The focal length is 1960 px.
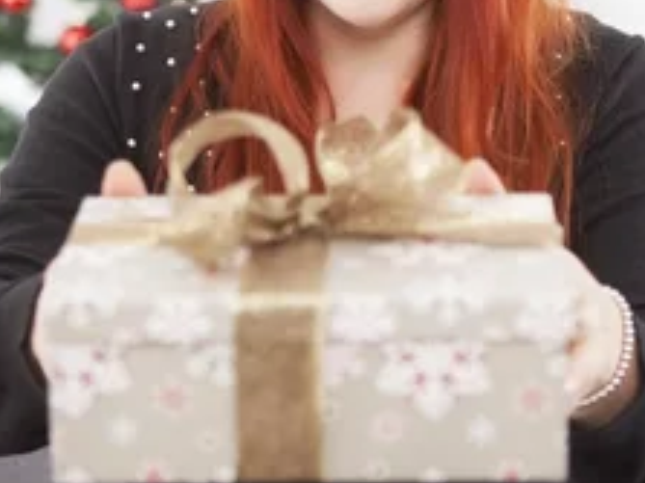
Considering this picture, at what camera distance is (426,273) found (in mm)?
1020

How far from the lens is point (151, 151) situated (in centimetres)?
150

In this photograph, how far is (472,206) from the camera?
1093 mm

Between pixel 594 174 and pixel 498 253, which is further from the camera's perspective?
pixel 594 174

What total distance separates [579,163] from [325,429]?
509mm

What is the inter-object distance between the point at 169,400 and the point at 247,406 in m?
0.04

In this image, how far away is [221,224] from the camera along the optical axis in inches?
40.2

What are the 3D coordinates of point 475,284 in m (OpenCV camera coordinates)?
(0.08, 0.02, 1.00)

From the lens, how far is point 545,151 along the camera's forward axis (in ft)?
4.72

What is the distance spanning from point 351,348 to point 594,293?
0.57 feet

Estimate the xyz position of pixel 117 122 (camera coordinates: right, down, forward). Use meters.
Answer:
(-0.16, -0.09, 1.51)

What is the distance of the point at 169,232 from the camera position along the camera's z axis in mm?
1045

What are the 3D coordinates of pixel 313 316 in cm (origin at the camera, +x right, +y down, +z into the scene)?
(0, 4, 99)

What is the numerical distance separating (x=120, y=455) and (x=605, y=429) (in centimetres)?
34

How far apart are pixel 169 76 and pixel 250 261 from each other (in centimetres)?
51

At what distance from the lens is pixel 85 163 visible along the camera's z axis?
1.48 metres

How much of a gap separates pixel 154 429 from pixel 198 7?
63 centimetres

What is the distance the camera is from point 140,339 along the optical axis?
3.29ft

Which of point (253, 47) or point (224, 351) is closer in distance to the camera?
point (224, 351)

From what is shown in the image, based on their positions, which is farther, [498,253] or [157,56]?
[157,56]

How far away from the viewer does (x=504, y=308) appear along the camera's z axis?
3.26ft
